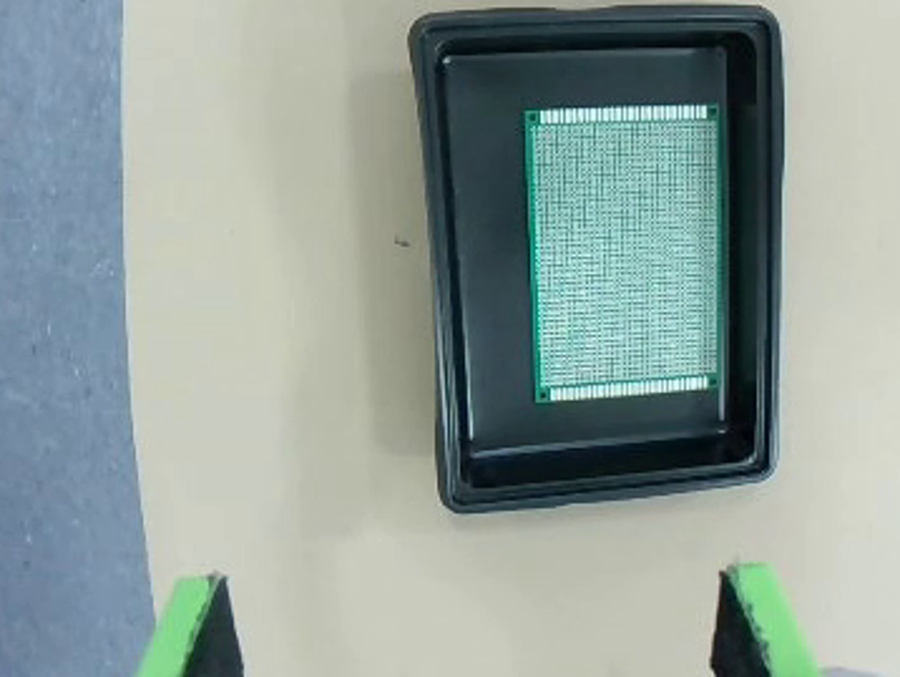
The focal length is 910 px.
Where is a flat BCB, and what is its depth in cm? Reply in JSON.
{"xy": [624, 257], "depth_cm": 36.0}
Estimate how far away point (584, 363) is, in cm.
37.0
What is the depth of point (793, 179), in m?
0.362
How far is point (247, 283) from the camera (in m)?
0.353
